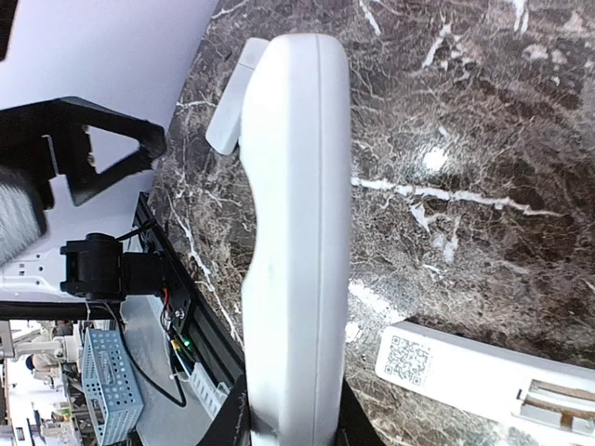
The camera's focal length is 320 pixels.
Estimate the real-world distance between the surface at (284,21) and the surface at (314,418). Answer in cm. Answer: 36.3 cm
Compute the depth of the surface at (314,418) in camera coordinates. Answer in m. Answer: 0.063 m
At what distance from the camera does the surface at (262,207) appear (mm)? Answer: 66 mm
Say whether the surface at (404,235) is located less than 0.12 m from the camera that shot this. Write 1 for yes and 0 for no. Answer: 0
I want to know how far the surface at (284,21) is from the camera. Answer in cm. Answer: 30.7 cm
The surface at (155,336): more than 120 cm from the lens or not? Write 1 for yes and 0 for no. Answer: 0
